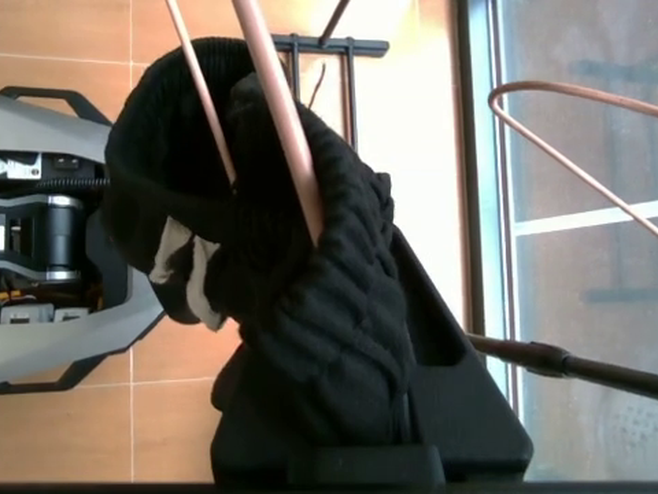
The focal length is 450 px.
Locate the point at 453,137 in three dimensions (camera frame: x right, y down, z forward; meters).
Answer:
(0.354, -0.316, 1.302)

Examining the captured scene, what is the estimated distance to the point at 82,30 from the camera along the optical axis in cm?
101.4

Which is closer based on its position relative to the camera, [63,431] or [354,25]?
[63,431]

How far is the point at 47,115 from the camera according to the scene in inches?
31.41

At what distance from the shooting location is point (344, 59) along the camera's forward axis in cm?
124.0

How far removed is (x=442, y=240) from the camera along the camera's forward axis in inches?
50.00

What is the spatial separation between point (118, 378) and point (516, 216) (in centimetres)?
110.8

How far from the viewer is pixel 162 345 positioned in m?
0.972

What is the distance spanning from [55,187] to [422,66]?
1012 mm

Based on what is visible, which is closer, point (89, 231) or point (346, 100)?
point (89, 231)

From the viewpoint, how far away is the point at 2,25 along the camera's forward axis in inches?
38.23

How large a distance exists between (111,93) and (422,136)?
0.823 metres

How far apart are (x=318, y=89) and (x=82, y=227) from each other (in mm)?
719

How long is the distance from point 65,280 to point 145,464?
451mm

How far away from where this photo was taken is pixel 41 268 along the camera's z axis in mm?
777

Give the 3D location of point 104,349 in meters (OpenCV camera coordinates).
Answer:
(-0.397, 0.180, 0.758)

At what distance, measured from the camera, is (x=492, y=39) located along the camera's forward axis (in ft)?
4.207

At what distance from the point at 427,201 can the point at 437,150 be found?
15.3 cm

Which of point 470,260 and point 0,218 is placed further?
point 470,260

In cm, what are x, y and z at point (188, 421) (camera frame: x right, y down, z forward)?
(-31.8, 39.2, 97.5)

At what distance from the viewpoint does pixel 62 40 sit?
1.001m
